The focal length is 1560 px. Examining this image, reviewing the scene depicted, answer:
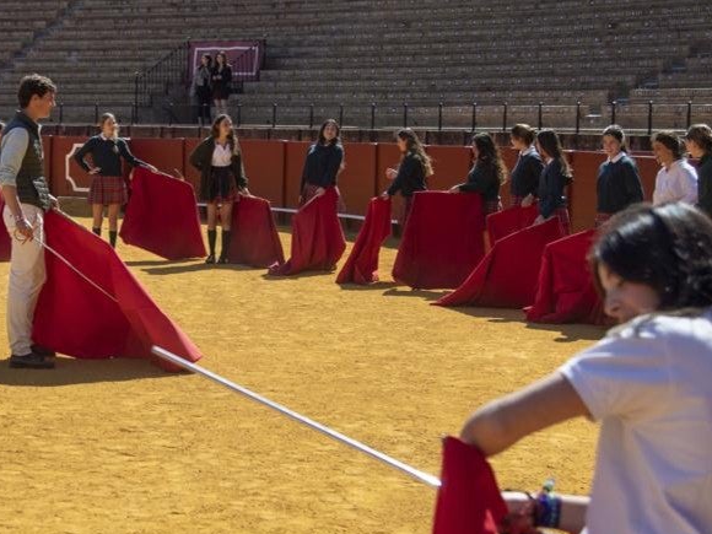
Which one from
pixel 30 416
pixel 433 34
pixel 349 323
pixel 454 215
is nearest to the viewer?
pixel 30 416

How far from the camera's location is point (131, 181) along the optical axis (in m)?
15.7

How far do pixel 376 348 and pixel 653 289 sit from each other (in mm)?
7900

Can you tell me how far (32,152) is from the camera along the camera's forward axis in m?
9.04

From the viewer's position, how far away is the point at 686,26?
25.2m

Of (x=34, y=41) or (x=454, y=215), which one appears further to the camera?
(x=34, y=41)

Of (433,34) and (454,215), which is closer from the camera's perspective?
(454,215)

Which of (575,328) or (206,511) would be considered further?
(575,328)

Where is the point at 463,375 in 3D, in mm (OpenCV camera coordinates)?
(640, 649, 9455)

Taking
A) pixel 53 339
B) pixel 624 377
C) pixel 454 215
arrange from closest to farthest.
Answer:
1. pixel 624 377
2. pixel 53 339
3. pixel 454 215

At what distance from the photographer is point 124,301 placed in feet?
30.3

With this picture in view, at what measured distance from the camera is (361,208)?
21.9m

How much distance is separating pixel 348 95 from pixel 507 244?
47.8 feet

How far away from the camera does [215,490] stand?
638 cm

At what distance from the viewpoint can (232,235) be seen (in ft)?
53.7

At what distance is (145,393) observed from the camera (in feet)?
28.0

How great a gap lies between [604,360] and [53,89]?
6.96m

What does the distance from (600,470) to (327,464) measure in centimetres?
438

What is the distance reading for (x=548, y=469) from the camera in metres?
6.89

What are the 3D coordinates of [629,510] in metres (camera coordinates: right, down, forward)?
(0.44, 0.39, 2.57)

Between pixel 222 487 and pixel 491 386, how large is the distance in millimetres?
2979

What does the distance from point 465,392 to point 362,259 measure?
5.85 meters

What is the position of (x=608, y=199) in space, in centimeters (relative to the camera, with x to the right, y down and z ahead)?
(192, -51, 1224)
